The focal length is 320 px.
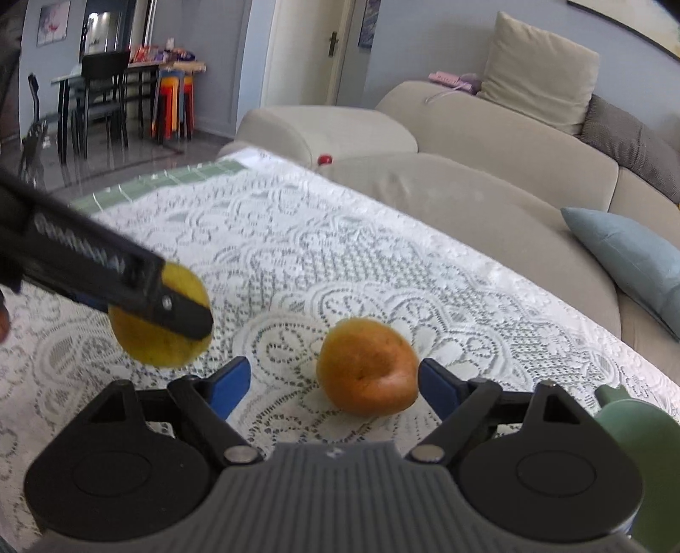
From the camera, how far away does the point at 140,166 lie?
5.905 feet

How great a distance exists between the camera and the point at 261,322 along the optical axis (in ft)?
0.830

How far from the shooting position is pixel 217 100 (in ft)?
6.700

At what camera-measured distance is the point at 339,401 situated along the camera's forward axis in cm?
17.9

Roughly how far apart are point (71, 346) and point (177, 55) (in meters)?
2.671

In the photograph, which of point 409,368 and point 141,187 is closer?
point 409,368

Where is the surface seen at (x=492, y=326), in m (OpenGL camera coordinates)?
(0.161, -0.041, -0.297)

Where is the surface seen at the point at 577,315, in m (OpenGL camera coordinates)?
(0.332, -0.040, -0.344)

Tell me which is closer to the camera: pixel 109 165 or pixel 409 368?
pixel 409 368

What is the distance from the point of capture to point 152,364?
15.1 centimetres

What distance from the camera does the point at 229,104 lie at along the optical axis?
199.0 cm

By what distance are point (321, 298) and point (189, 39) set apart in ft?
9.882

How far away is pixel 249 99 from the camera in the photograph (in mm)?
1974

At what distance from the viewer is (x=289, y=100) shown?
233.0 centimetres

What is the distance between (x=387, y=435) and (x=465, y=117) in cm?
116.7

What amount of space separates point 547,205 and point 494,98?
53.3 centimetres

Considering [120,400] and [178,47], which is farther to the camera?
[178,47]
